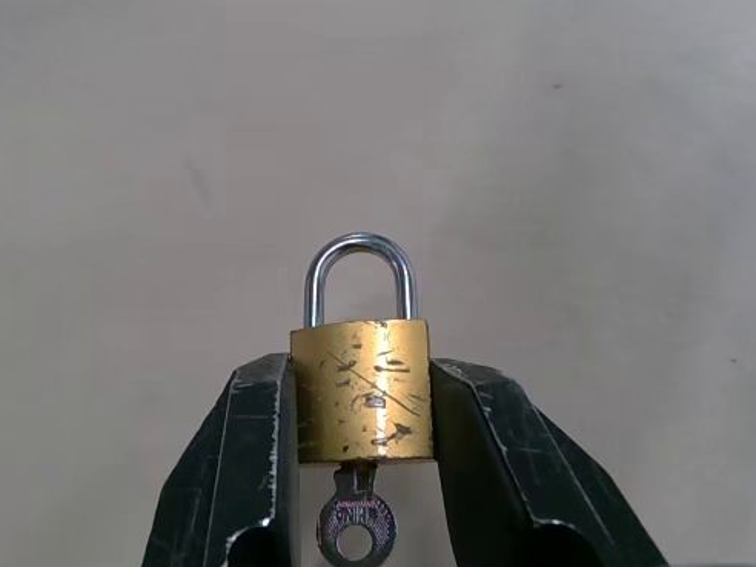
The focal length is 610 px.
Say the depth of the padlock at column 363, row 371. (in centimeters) 9.2
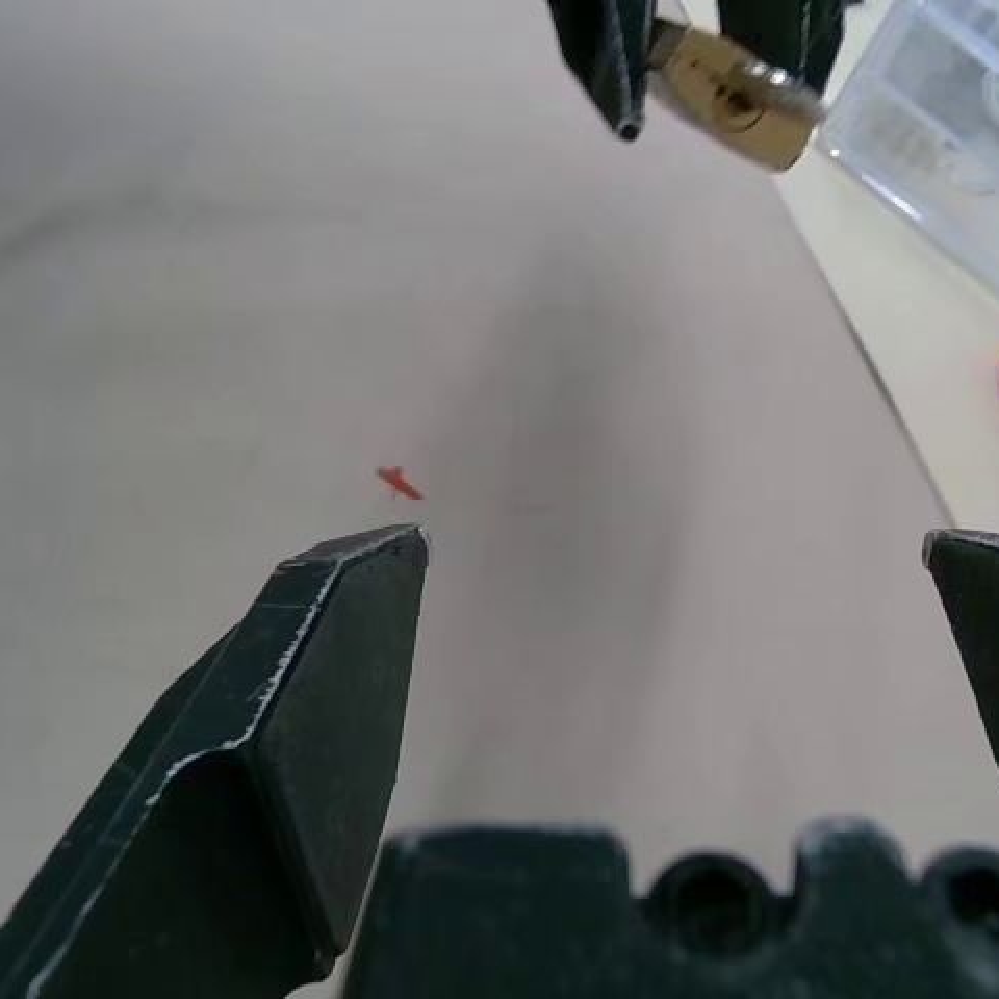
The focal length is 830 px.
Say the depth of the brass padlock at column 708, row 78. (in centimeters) 11.6
